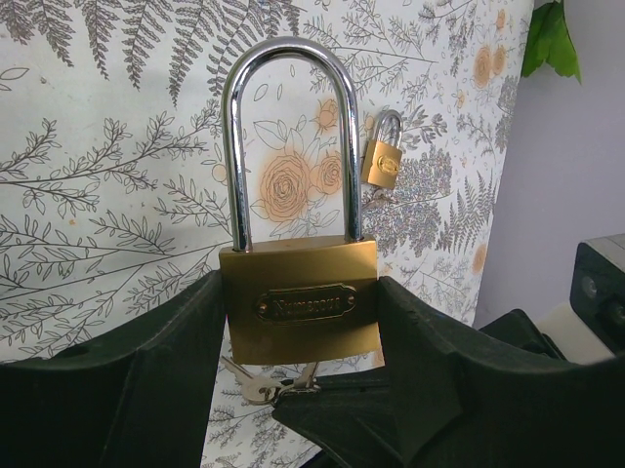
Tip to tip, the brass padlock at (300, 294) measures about 11.4 cm.
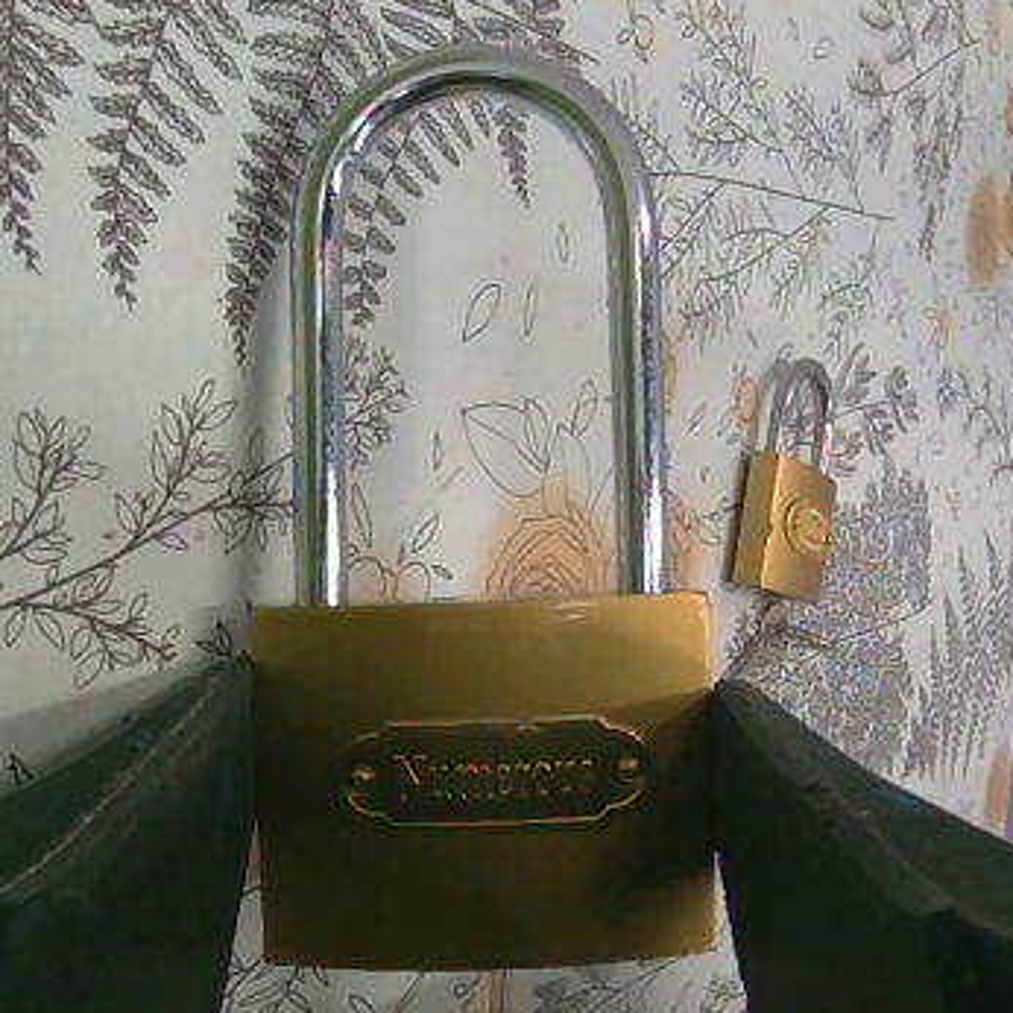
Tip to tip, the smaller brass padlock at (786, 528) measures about 5.7 cm.
